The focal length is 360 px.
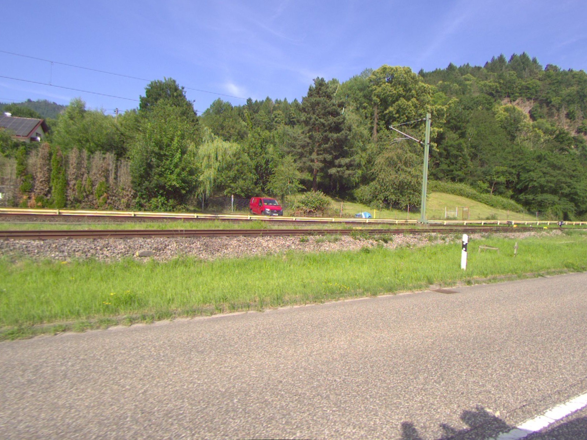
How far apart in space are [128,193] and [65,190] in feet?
12.5

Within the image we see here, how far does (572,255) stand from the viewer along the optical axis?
48.7 ft

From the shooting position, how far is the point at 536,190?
73.2 m

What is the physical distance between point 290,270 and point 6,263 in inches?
248

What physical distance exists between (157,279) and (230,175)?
32.2 metres

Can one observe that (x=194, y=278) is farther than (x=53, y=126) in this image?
No

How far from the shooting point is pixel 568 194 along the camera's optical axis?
7605 cm

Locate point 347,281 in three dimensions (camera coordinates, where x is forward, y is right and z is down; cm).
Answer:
(780, 116, 128)

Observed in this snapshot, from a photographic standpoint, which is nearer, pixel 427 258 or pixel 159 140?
pixel 427 258

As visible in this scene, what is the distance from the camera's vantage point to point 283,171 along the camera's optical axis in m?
42.0

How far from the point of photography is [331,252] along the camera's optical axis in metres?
12.3

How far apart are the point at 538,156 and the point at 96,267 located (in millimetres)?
87833

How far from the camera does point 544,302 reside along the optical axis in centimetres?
743

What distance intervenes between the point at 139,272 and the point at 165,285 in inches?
60.1

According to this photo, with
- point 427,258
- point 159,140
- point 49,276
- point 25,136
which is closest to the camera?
point 49,276

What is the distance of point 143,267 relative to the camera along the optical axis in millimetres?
8481

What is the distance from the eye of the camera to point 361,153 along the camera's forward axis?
198ft

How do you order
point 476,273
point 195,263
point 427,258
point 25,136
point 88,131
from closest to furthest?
point 195,263 < point 476,273 < point 427,258 < point 88,131 < point 25,136

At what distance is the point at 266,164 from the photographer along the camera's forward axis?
158ft

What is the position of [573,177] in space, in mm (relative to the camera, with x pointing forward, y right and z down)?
(71253, 53163, -7750)

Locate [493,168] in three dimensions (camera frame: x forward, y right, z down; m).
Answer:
(80.35, 43.19, -10.78)

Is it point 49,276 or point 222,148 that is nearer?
point 49,276

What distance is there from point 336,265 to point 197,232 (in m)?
4.69
